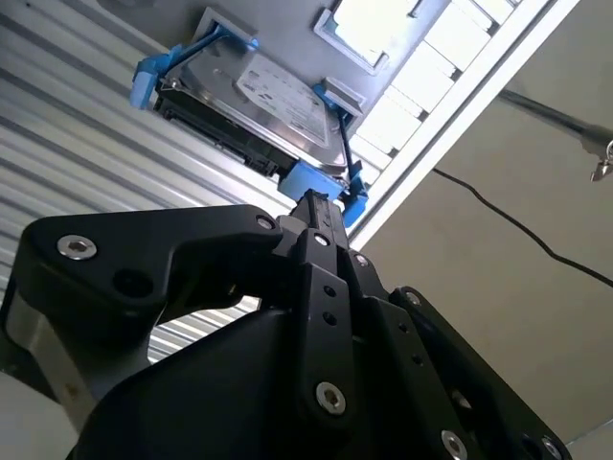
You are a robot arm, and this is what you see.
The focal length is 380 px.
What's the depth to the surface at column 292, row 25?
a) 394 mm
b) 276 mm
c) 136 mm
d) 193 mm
b
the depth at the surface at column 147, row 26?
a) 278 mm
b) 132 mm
a
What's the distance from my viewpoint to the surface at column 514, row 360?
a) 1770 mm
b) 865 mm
a
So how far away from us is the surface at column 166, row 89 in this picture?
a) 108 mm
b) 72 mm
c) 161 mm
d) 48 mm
c
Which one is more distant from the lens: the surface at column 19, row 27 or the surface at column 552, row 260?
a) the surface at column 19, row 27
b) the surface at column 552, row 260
b
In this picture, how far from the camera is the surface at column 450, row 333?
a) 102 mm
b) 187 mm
a
